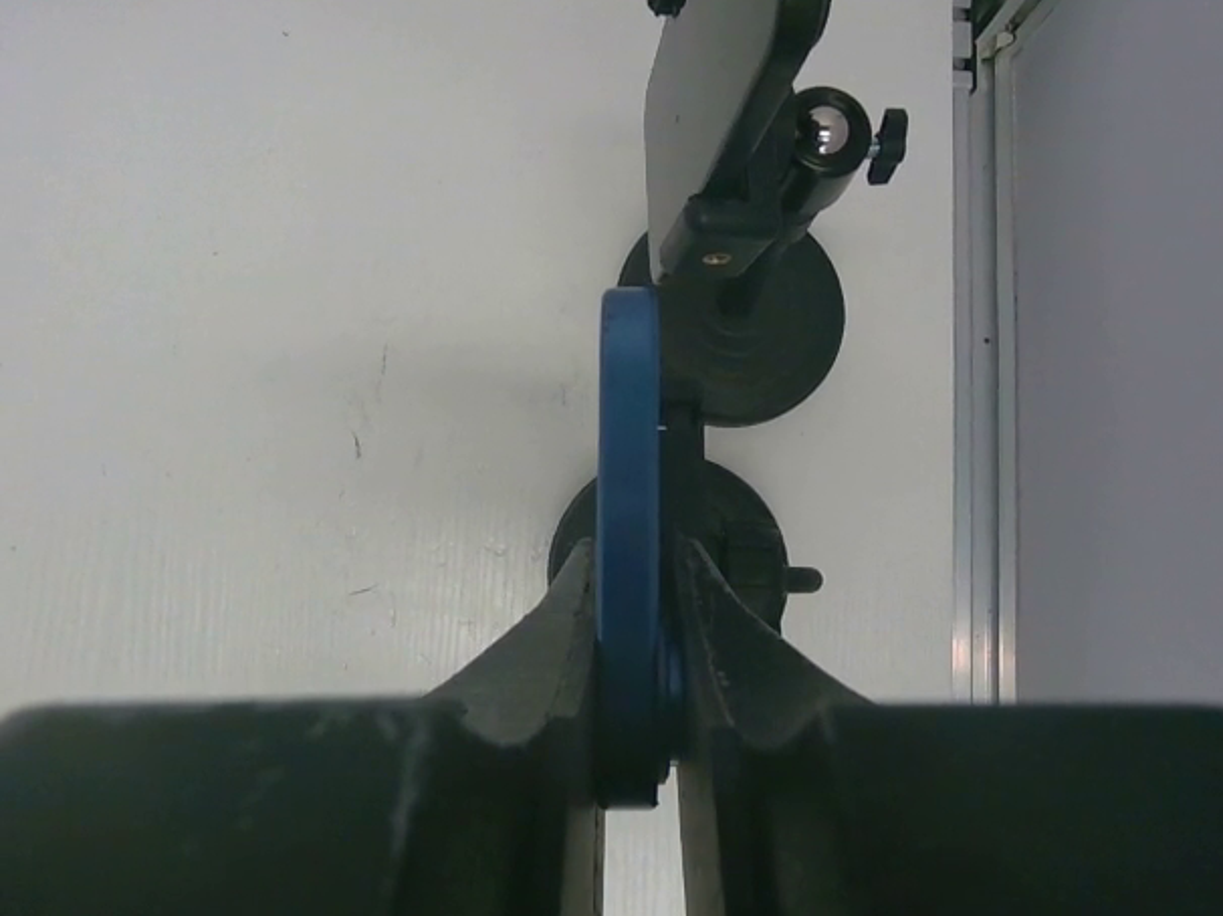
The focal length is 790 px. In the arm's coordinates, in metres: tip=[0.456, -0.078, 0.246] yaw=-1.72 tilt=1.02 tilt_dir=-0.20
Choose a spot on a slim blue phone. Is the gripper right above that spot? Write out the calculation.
Slim blue phone: at (628, 402)
Going straight down, the gripper lands at: (641, 557)
Error right in the image ≈ -0.004 m
Error up in the image ≈ 0.021 m
Image right, in the arm's axes = (cos(yaw), sin(yaw)) = (cos(-1.72), sin(-1.72)) = (-0.149, -0.989)
Image up, in the arm's axes = (-sin(yaw), cos(yaw)) = (0.989, -0.149)
Move = error right * image right + error up * image up = -0.004 * (-0.149, -0.989) + 0.021 * (0.989, -0.149) = (0.021, 0.001) m
Goal = tip + move = (0.456, -0.078) + (0.021, 0.001) = (0.477, -0.077) m
Distance to move = sqrt(0.021^2 + 0.001^2) = 0.021 m
Lined up (within 0.02 m)? 0.021 >= 0.02, so no
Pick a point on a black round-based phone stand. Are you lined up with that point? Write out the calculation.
Black round-based phone stand: at (755, 344)
Going straight down, the gripper lands at: (641, 557)
Error right in the image ≈ 0.069 m
Error up in the image ≈ 0.106 m
Image right, in the arm's axes = (cos(yaw), sin(yaw)) = (cos(-1.72), sin(-1.72)) = (-0.149, -0.989)
Image up, in the arm's axes = (-sin(yaw), cos(yaw)) = (0.989, -0.149)
Move = error right * image right + error up * image up = 0.069 * (-0.149, -0.989) + 0.106 * (0.989, -0.149) = (0.095, -0.084) m
Goal = tip + move = (0.456, -0.078) + (0.095, -0.084) = (0.551, -0.162) m
Distance to move = sqrt(0.095^2 + (-0.084)^2) = 0.127 m
Lined up (within 0.02 m)? 0.127 >= 0.02, so no
